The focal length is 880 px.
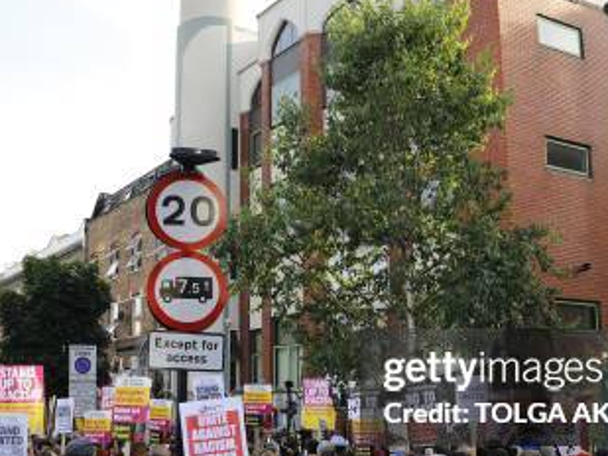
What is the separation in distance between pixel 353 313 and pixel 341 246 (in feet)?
4.33

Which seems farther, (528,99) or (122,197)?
(122,197)

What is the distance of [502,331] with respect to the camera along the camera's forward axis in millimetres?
15925

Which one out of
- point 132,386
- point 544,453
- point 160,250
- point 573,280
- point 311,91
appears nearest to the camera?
point 544,453

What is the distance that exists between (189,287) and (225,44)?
100 feet

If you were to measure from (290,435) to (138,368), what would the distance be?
21965 mm

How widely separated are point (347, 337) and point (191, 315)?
10.8m

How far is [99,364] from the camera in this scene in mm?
41016

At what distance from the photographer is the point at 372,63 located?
17.3 m

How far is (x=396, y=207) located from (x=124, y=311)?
99.0 ft

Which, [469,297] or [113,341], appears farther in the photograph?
[113,341]

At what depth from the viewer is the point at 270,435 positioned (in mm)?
20994

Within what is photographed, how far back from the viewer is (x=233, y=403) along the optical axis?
6.21m

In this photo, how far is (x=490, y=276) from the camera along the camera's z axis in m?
15.9

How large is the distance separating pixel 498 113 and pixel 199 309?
12.6 metres

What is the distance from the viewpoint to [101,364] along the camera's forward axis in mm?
41236

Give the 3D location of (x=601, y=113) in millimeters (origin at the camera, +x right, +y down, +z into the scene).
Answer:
(8407, -3255, 25713)

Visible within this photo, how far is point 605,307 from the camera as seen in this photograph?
23.9 metres

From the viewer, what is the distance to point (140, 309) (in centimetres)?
4281

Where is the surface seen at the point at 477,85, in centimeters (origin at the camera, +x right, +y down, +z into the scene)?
(329, -272, 1716)

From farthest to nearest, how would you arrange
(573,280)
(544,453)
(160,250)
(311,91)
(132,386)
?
1. (160,250)
2. (311,91)
3. (573,280)
4. (132,386)
5. (544,453)

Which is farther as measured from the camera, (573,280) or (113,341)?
(113,341)

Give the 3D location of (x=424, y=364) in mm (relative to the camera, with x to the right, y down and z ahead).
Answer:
(2142, 2454, 15911)
